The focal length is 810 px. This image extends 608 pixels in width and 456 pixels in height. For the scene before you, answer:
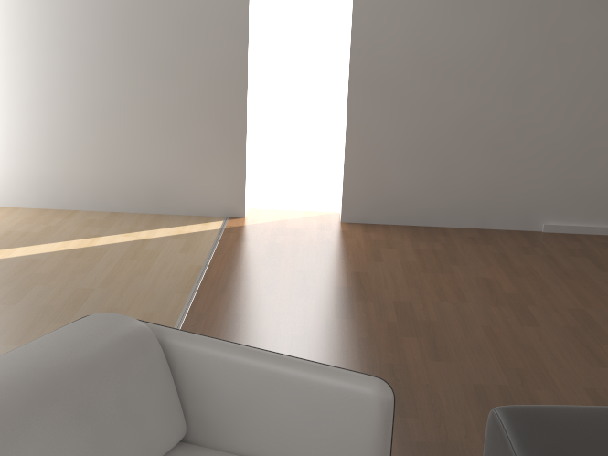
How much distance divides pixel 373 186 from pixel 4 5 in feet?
9.21

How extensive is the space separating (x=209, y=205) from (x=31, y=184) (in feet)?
4.19

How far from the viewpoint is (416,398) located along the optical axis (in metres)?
3.30

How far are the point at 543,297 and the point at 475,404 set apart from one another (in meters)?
1.47

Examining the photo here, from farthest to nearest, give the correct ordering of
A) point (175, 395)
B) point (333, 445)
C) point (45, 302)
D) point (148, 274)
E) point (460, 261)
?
point (460, 261) > point (148, 274) > point (45, 302) > point (175, 395) > point (333, 445)

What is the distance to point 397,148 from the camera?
19.0 ft

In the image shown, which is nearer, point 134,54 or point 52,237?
point 52,237

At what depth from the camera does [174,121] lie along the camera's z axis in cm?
579

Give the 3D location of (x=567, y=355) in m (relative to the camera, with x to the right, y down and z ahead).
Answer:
(1.25, 0.60, 3.78)

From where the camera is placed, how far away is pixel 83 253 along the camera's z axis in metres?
5.00

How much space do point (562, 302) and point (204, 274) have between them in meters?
2.04

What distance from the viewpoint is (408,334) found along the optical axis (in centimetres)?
396

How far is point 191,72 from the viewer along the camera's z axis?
5695 millimetres

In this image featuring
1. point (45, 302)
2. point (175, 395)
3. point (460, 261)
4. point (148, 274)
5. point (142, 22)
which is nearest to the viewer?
point (175, 395)

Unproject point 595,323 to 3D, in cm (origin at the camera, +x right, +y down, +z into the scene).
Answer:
(153, 50, 418)

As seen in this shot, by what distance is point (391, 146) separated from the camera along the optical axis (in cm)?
580

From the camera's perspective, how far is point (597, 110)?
5.69m

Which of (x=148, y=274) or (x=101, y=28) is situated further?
(x=101, y=28)

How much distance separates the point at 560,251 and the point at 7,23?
4.06 metres

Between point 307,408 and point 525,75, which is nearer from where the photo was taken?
point 307,408

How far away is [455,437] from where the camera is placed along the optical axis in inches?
119

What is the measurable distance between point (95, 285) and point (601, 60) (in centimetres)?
371

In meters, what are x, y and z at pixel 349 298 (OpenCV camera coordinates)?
(0.25, 0.38, 4.41)
